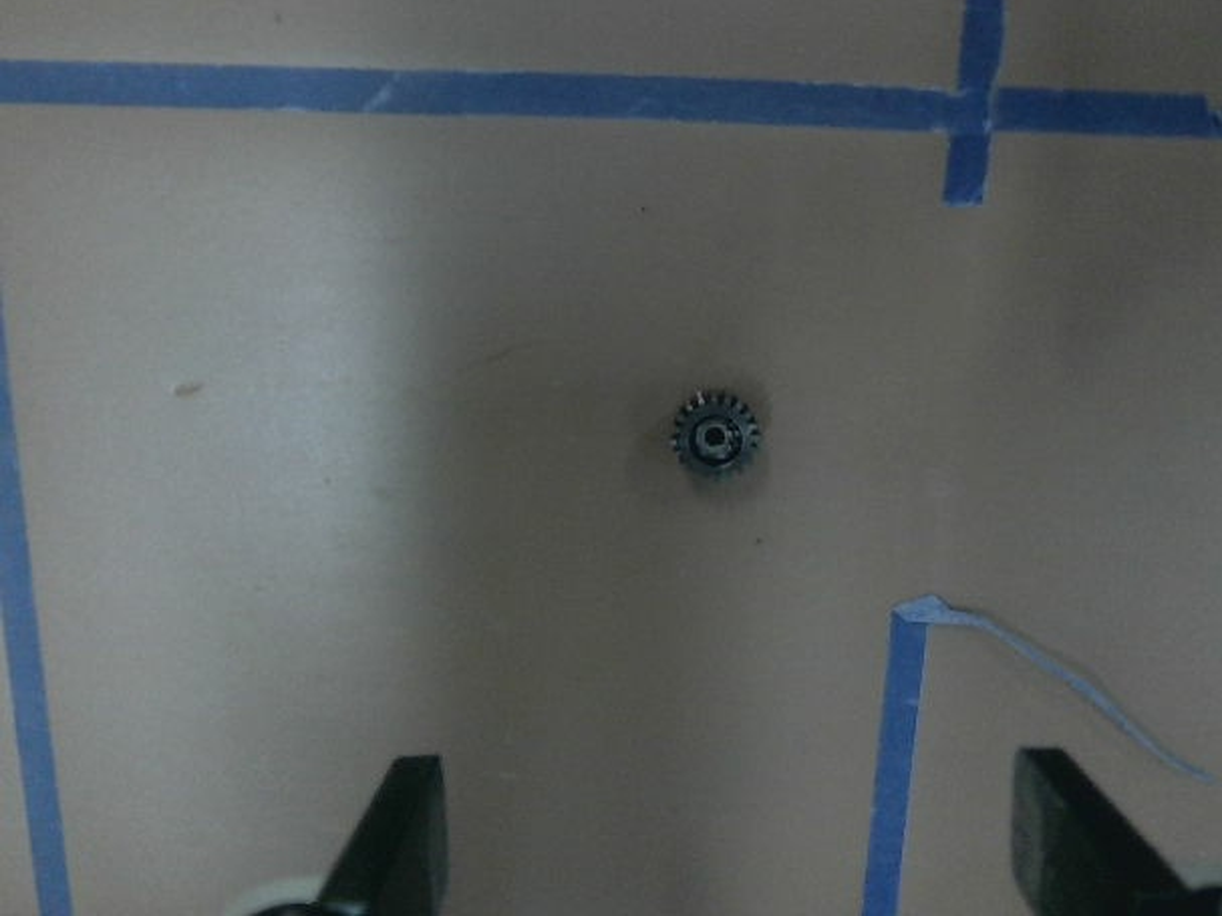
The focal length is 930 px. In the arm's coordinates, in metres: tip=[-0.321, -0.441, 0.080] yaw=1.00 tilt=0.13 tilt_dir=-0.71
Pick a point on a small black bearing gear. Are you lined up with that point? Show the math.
Small black bearing gear: pixel (717, 431)
Spot straight below the gripper: (702, 578)
Gap right in the picture ≈ 0.003 m
Gap up in the picture ≈ 0.041 m
Picture right, in the arm's axes = (cos(yaw), sin(yaw)) = (cos(1.00), sin(1.00)) = (0.540, 0.841)
Picture up, in the arm's axes = (-sin(yaw), cos(yaw)) = (-0.841, 0.540)
Move = gap right × picture right + gap up × picture up = 0.003 × (0.540, 0.841) + 0.041 × (-0.841, 0.540) = (-0.033, 0.025) m
Goal = tip + move = (-0.321, -0.441) + (-0.033, 0.025) = (-0.354, -0.416) m
Distance to move = √((-0.033)² + 0.025²) = 0.041 m
Lined up (within 0.02 m)? 0.041 ≥ 0.02, so no
